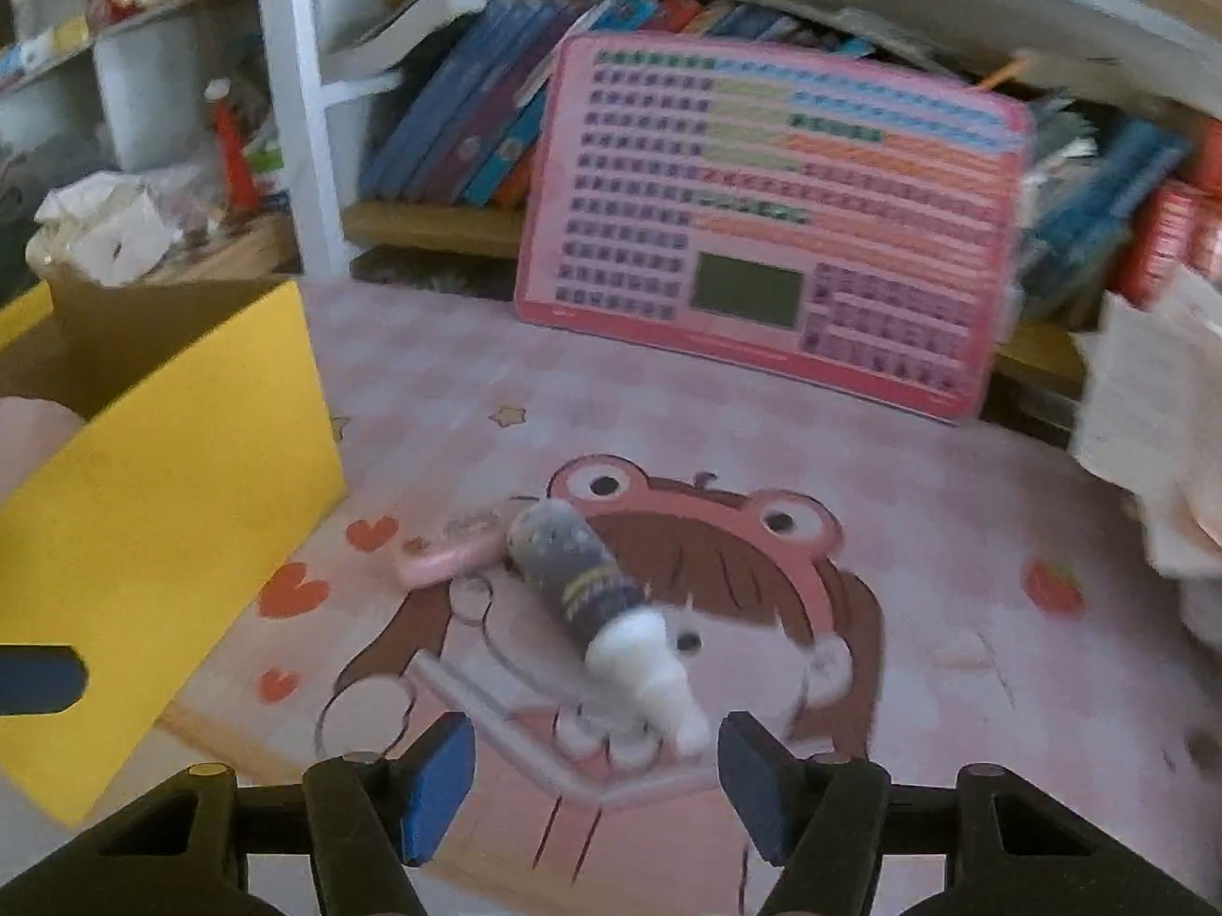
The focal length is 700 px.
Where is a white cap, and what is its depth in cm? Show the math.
Pixel: (632, 653)
Edge pixels: (615, 619), (668, 740)
Span in the image = √((668 - 615)² + (740 - 619)²) = 132 px
Physical span ≈ 4.7 cm
Depth = focal length · physical span / span in the image = 700 · 4.7 / 132 = 24.9 cm
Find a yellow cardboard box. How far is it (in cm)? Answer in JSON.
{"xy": [137, 543], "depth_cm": 21.7}
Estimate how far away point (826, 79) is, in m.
0.340
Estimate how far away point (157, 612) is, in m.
0.234
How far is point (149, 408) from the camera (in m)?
0.206
